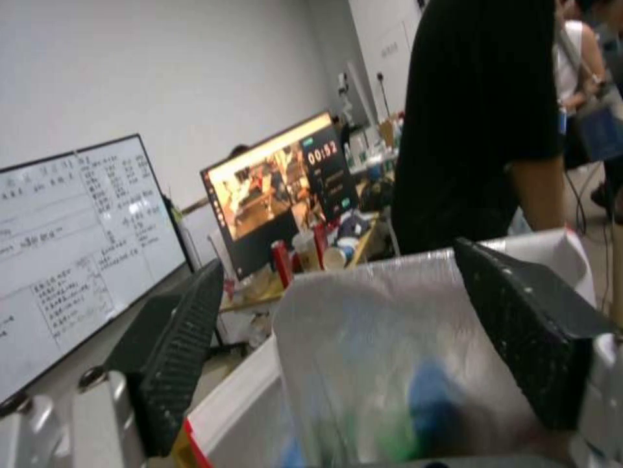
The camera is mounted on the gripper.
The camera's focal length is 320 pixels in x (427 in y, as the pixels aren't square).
* **measured depth of point [201, 148]:** 3.2 meters
* **measured depth of point [104, 338]:** 2.2 meters
* **measured depth of point [451, 350]:** 0.3 meters
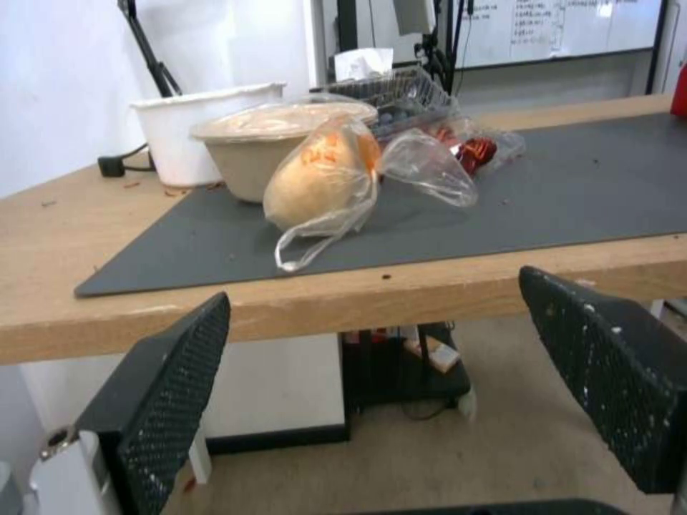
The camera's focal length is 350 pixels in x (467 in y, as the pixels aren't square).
* **measured depth of point [434, 130]:** 0.5 meters
* **measured depth of point [269, 120]:** 0.4 meters
* **measured depth of point [406, 483]:** 1.0 meters
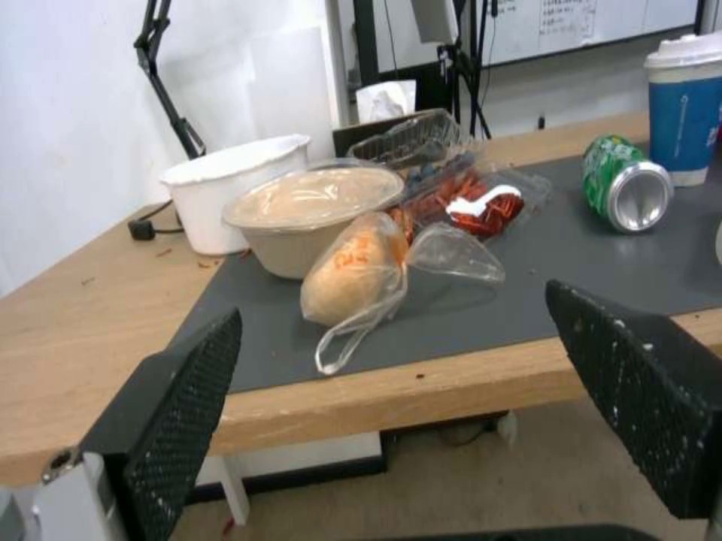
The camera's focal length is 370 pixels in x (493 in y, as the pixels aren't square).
* **measured depth of point [416, 503]:** 1.1 meters
* **measured depth of point [261, 302]:** 0.4 meters
* **measured depth of point [608, 340]:** 0.1 meters
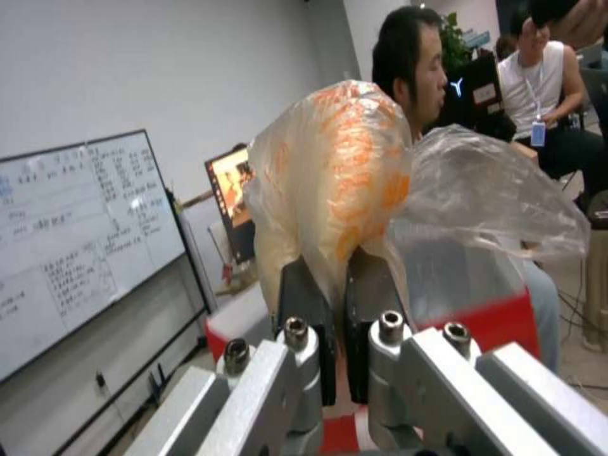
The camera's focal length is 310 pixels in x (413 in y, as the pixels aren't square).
* **measured depth of point [244, 101]:** 4.0 meters
* **measured depth of point [212, 132]:** 3.5 meters
* **measured depth of point [202, 299]:** 3.2 meters
